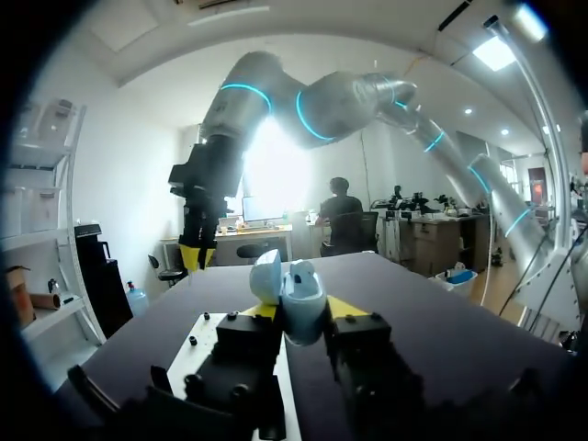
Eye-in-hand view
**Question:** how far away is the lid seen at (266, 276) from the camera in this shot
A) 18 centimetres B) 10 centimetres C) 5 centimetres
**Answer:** B)

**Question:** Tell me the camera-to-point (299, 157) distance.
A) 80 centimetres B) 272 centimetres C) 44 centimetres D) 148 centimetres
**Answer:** B)

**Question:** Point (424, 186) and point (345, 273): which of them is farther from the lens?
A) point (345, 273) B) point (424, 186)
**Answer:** B)

